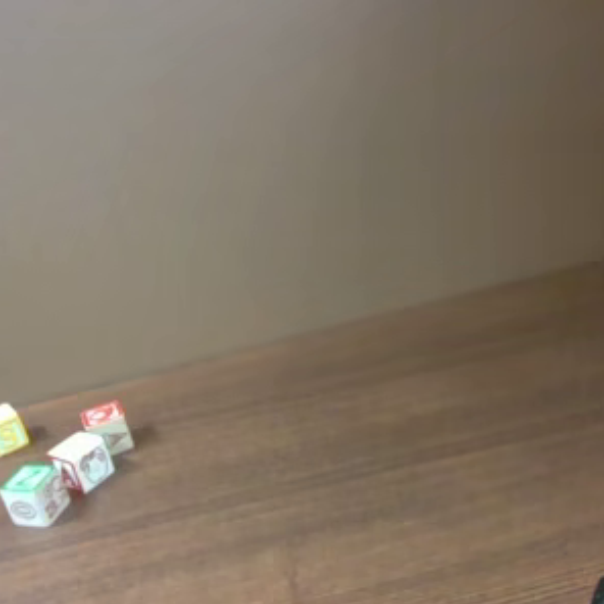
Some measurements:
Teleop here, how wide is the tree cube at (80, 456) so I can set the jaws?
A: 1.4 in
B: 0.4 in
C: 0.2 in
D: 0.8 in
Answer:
A
